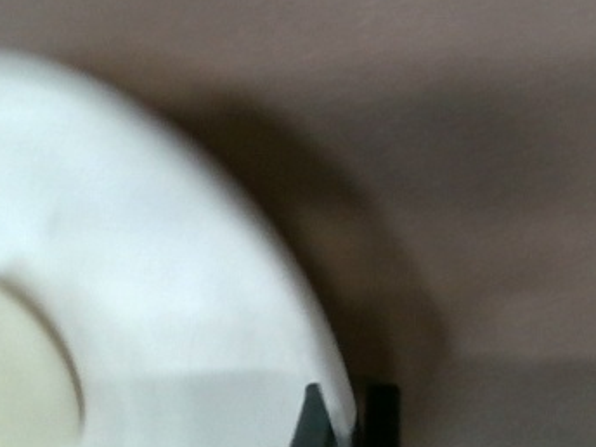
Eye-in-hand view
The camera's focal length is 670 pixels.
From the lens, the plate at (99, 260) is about 18.2 cm away.
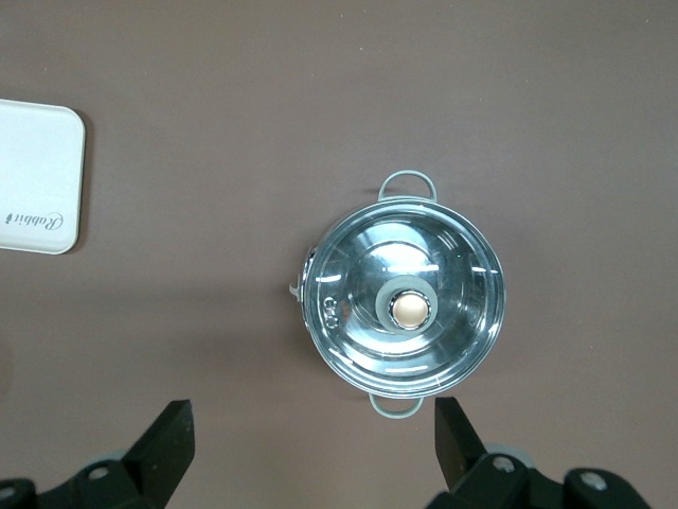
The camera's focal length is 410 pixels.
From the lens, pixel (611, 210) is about 60.2 cm away.
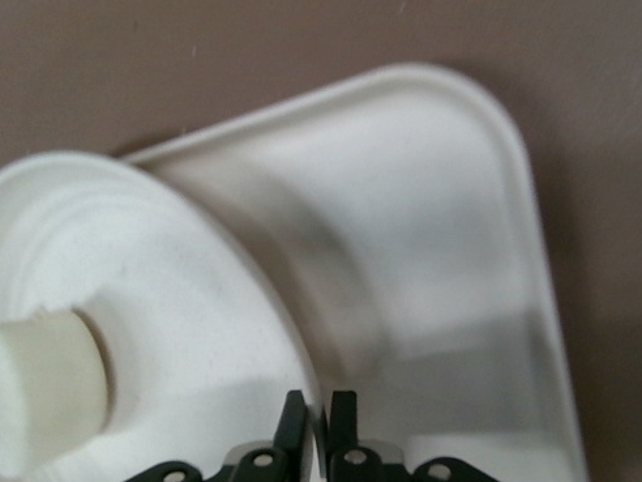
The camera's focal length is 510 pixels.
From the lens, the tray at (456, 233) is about 14.0 cm away.
